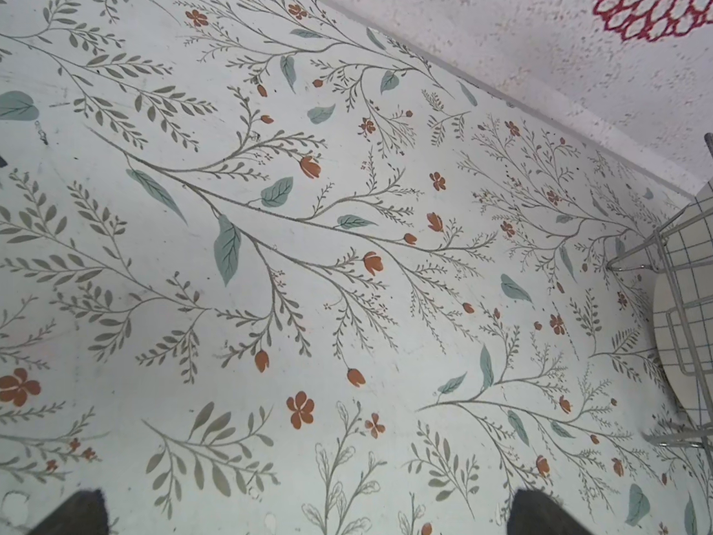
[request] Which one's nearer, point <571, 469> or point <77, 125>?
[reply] point <77, 125>
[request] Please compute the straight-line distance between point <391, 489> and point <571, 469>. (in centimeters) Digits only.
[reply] 15
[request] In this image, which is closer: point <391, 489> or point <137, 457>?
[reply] point <137, 457>
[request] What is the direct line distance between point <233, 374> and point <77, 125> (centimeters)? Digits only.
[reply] 15
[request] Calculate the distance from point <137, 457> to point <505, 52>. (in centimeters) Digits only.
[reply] 47
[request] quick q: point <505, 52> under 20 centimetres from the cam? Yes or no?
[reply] No
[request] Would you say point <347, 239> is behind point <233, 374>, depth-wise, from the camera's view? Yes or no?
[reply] Yes
